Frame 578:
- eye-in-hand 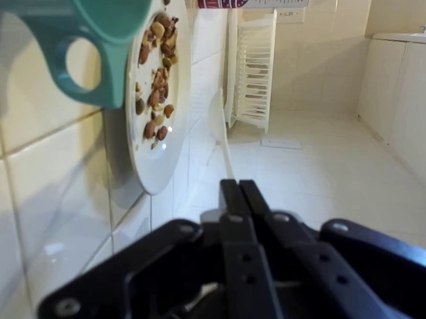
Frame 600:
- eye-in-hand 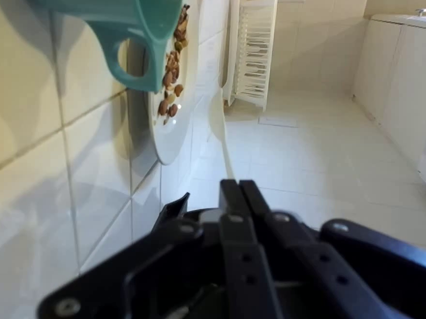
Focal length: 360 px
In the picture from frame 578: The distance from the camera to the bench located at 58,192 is 21.1 cm.
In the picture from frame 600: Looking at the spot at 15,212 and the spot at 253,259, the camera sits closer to the spot at 253,259.
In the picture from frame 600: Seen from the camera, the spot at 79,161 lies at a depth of 23.3 cm.
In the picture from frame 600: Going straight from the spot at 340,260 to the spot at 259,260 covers 2.2 cm.
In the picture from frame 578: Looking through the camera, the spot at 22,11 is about 11.8 cm away.
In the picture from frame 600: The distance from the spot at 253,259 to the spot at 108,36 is 13.2 cm.
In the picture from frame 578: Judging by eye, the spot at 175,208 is 55.6 cm from the camera.
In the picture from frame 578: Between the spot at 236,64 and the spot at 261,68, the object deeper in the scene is the spot at 261,68.
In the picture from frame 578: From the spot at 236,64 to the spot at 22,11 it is 98.2 cm.
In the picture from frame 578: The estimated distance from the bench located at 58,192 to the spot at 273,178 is 66.6 cm.
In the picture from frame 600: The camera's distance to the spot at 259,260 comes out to 9.8 cm.
